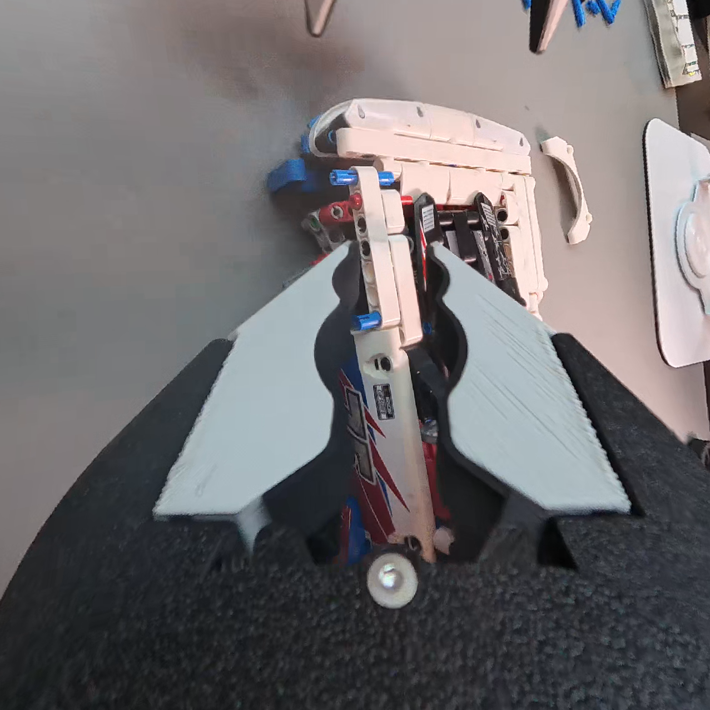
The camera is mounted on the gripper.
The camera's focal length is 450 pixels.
pixel [327, 83] vs pixel [63, 566], which is further away
Answer:
Looks like pixel [327, 83].
Camera distance of pixel [581, 203]?
Answer:
The camera is 28 cm from pixel [581, 203].
What's the depth of pixel [13, 443] in this frame?
Answer:
Its depth is about 14 cm.
Is pixel [125, 167] less than 20 cm away from where the picture was taken? Write 1 for yes and 0 for no.
Answer:
1
Can you tell how far pixel [511, 387] is from the camera?
Answer:
The camera is 8 cm from pixel [511, 387].
What depth would a depth sensor at the camera report for pixel [650, 504]?
Answer:
About 6 cm.
